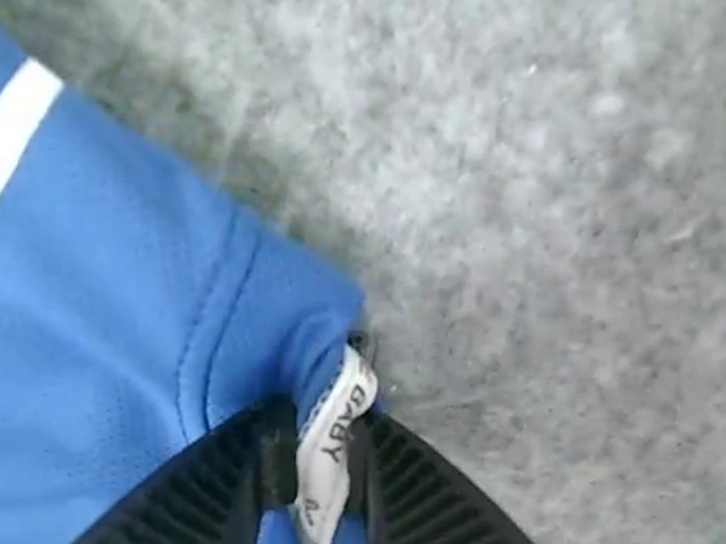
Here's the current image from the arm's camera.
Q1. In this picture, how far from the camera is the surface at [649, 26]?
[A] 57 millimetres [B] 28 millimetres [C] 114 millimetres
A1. [C] 114 millimetres

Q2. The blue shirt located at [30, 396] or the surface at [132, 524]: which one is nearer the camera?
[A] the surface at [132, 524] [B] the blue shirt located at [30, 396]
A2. [A] the surface at [132, 524]

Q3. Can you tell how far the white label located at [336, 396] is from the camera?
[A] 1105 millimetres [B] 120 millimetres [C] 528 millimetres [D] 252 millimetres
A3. [B] 120 millimetres

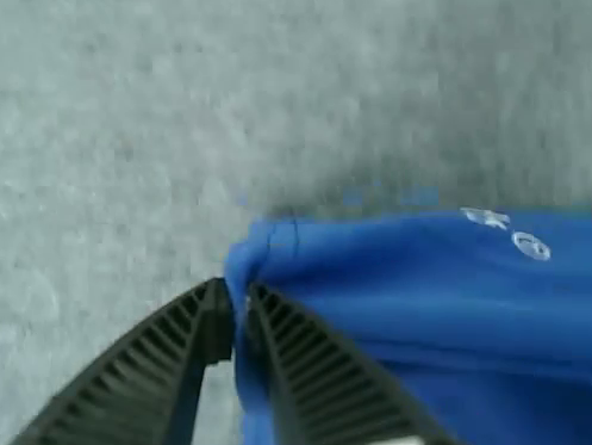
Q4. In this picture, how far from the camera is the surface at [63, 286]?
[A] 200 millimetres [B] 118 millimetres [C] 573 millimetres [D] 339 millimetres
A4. [A] 200 millimetres

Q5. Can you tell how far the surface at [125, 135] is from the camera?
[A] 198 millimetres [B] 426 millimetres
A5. [A] 198 millimetres

